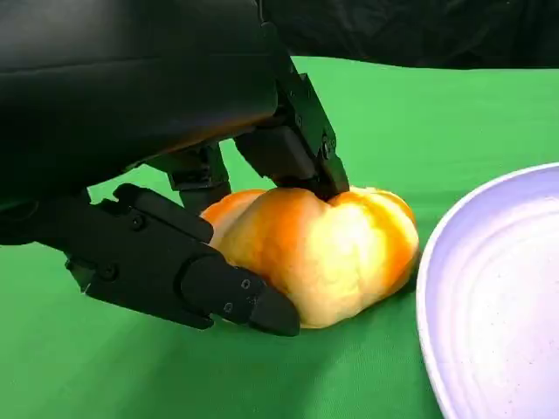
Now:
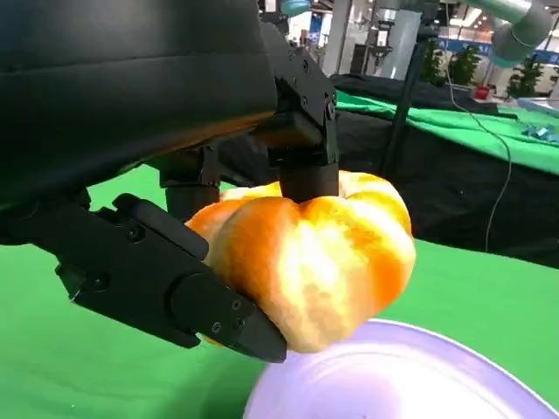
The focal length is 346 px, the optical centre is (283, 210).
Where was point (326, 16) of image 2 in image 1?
out of view
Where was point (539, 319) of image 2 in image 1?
out of view
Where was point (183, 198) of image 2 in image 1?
moved
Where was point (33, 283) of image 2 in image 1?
[147, 181]
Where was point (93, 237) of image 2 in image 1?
on the gripper
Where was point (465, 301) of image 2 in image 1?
out of view
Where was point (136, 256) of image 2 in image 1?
on the gripper
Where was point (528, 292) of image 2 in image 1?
out of view
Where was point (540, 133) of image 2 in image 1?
out of view
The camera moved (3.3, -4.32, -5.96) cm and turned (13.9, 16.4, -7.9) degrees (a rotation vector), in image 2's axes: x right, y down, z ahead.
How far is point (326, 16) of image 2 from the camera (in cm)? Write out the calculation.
Match in image 1: out of view, so can't triangulate
Depth ≈ 255.7 cm
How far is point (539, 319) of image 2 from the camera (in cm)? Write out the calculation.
Match in image 1: out of view, so can't triangulate
Depth ≈ 31.9 cm
